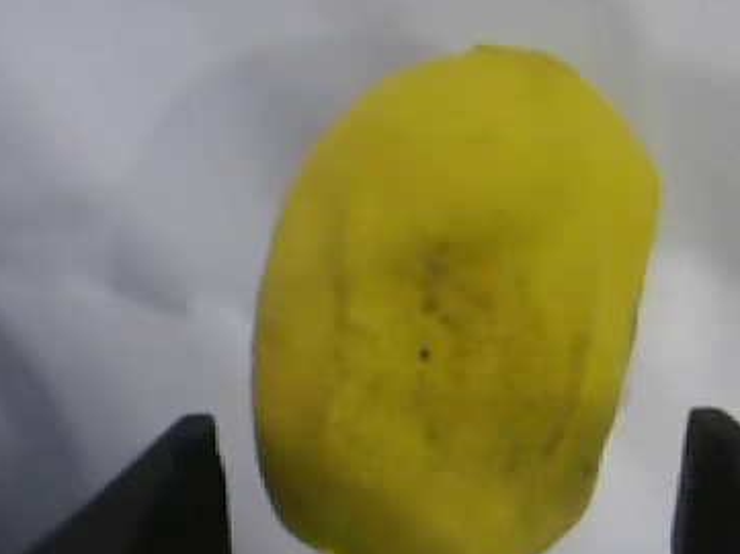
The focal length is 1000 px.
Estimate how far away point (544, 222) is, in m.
0.099
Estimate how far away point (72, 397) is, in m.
0.169
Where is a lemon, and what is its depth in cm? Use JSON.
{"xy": [464, 236], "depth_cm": 9.9}
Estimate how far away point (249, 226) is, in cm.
15.0
